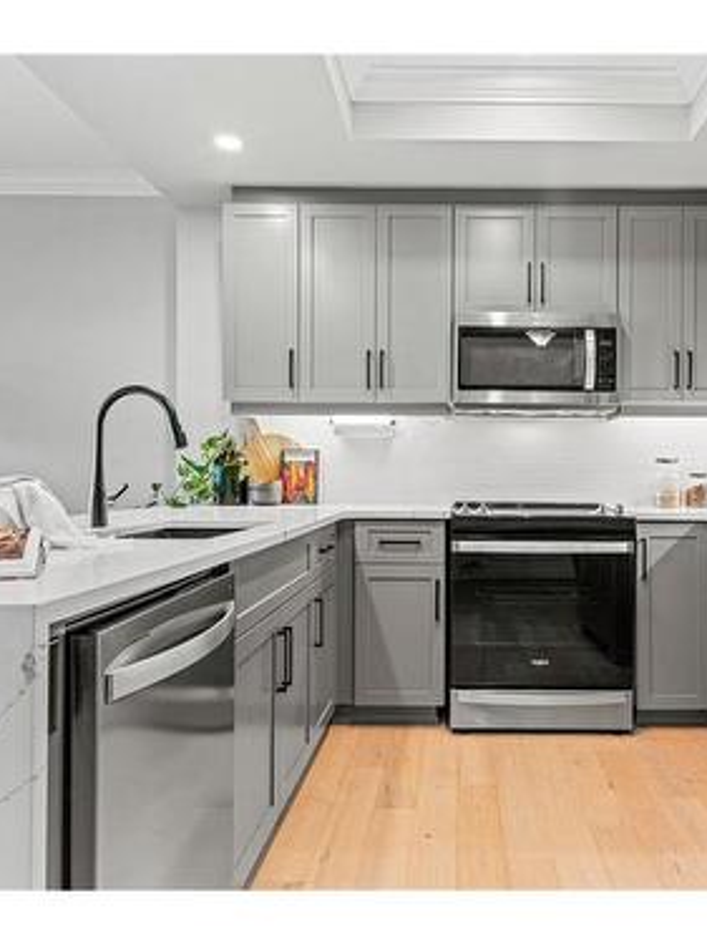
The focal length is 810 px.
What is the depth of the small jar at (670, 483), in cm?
404.3
